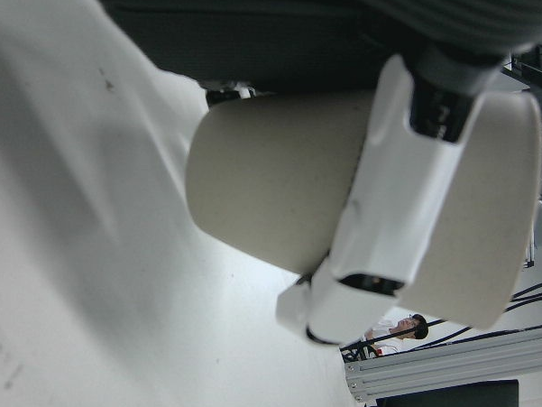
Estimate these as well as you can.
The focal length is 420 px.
<question>Which is the more faraway one, the surface at column 415, row 10 or the surface at column 50, row 91? Use a full sentence.</question>
<answer>Of the surface at column 415, row 10 and the surface at column 50, row 91, the more distant from the viewpoint is the surface at column 50, row 91.</answer>
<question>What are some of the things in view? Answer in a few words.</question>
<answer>White jointed part, cream curved object, pale surface, black cables, metal rail, person</answer>
<question>Find the depth of the point at column 271, row 190. Answer in centimeters. Use a full sentence.</question>
<answer>The photo places the point at column 271, row 190 at a depth of 10.9 cm.</answer>
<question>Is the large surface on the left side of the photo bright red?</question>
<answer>No, it is a pale whitish grey.</answer>
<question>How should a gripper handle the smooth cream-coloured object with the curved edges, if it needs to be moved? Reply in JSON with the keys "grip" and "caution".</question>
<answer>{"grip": "hold it gently by opposite edges", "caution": "its surface looks smooth, so check that it isn't slipping before lifting"}</answer>
<question>Quick check: how far is the point at column 271, row 190 from the surface at column 365, row 214 in centimeters? Use a full sentence.</question>
<answer>Measured point to point, the point at column 271, row 190 and the surface at column 365, row 214 are 3.4 cm apart.</answer>
